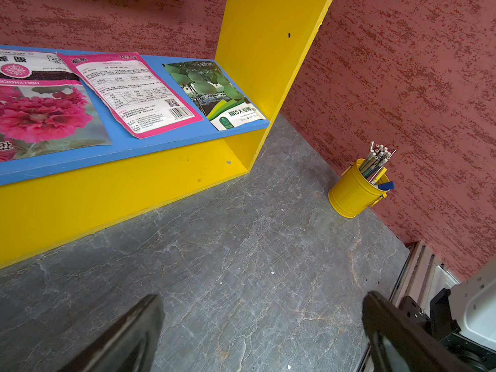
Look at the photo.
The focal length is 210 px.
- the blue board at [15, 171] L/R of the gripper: left
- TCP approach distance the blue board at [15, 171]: 10.6 cm
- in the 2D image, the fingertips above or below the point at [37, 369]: above
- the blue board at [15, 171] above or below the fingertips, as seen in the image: above
